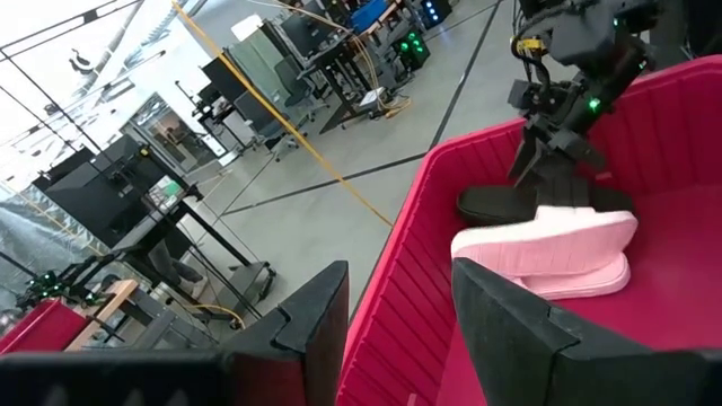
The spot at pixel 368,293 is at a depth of 493 mm.
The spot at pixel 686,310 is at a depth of 441 mm.
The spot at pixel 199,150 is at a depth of 5848 mm.
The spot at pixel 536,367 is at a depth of 64 mm.
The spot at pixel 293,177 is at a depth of 4628 mm.
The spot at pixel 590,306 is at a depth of 508 mm.
